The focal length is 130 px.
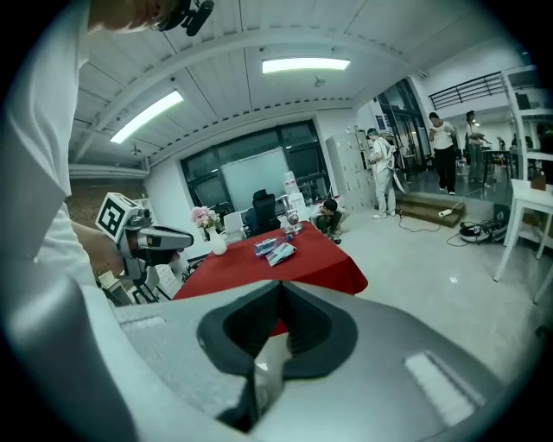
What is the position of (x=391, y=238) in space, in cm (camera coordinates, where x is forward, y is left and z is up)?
(152.2, -158.9, -30.4)

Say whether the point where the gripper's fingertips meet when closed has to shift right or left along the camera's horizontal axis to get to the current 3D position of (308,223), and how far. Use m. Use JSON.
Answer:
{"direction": "right", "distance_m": 0.214}

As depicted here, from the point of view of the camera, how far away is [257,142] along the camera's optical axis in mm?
3012

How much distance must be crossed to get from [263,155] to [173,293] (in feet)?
12.001

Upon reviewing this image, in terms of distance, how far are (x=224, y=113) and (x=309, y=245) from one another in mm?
2932

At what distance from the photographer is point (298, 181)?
128.59 inches

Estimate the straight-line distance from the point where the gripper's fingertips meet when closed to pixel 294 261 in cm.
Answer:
45.5

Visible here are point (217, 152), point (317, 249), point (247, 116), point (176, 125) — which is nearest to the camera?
point (317, 249)

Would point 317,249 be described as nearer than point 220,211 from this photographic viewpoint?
Yes

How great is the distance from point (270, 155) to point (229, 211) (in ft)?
5.775

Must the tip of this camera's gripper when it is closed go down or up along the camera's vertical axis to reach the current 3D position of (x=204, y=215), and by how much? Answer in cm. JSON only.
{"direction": "up", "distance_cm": 6.5}

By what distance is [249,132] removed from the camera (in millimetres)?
2850

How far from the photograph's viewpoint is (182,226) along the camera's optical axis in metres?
2.739

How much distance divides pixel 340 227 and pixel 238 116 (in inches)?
123.61

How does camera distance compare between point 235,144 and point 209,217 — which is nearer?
point 209,217

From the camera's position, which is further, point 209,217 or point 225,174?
point 225,174

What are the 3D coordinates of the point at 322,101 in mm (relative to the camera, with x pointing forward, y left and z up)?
(2480, -1032, 2823)

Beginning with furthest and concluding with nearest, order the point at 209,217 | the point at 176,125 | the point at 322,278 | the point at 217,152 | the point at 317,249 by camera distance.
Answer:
the point at 217,152, the point at 176,125, the point at 209,217, the point at 317,249, the point at 322,278

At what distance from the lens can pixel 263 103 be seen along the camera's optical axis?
7.145ft

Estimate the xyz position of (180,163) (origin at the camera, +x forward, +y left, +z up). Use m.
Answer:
(2.668, 2.496, 1.345)

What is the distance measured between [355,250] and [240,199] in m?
2.753

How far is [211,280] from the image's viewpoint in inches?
21.72

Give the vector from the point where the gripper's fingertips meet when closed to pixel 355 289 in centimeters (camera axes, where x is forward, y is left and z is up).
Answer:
(34.2, -31.1, -24.0)

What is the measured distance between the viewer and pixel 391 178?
1.933 meters

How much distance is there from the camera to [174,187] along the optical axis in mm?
2547

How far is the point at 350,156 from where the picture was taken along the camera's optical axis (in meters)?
2.502

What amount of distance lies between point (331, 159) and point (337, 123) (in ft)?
3.277
